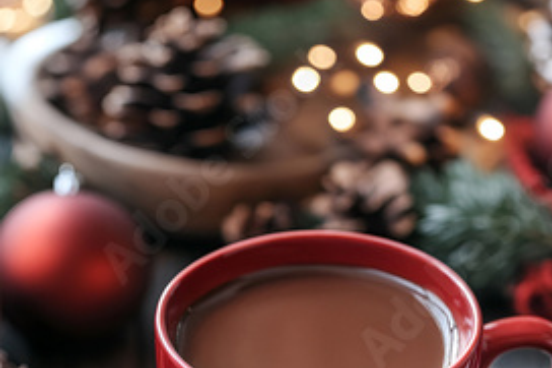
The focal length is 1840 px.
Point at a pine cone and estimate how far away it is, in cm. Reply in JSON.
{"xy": [187, 90], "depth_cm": 86.4}
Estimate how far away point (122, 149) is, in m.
0.853
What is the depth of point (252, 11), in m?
0.944
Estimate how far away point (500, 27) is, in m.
0.960
